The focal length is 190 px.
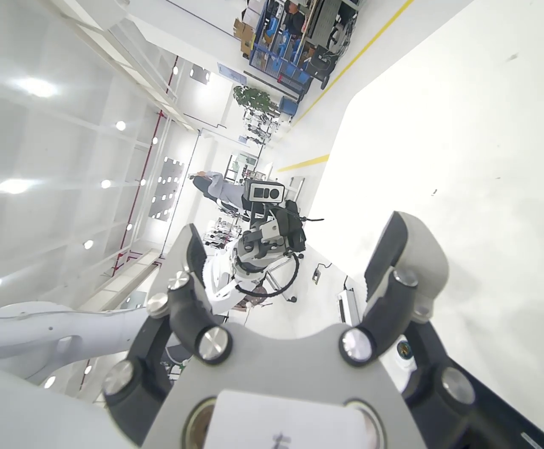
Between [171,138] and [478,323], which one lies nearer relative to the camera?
[478,323]

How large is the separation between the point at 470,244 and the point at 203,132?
7512 mm

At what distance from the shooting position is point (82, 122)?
4087 mm

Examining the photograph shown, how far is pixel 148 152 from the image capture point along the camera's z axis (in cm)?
618.9

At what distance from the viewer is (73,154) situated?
4113 millimetres

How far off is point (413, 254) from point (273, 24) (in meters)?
5.24

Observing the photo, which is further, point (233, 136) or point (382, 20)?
point (233, 136)

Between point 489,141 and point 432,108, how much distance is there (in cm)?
14.9

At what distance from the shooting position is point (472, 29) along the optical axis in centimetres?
33.9

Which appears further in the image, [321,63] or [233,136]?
[233,136]

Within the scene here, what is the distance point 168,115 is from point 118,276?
5.47 meters

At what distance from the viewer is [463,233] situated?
25.8 centimetres

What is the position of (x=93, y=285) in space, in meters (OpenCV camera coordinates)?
(-5.677, 2.214, 5.529)

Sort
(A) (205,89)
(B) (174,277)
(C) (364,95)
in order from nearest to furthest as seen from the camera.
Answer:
(B) (174,277)
(C) (364,95)
(A) (205,89)

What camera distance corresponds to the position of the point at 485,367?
0.20 metres

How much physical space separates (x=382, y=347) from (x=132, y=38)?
6.69 metres

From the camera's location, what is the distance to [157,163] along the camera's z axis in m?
6.32

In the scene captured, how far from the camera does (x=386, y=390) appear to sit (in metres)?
0.05

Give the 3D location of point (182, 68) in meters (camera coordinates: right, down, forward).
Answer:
(-3.336, -4.438, 5.952)

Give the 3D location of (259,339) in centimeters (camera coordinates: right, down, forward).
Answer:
(-0.9, 4.2, 6.1)

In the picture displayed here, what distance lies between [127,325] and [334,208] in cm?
57.7

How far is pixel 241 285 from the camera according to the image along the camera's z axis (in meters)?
0.33

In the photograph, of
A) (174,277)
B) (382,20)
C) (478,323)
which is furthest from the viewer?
(382,20)
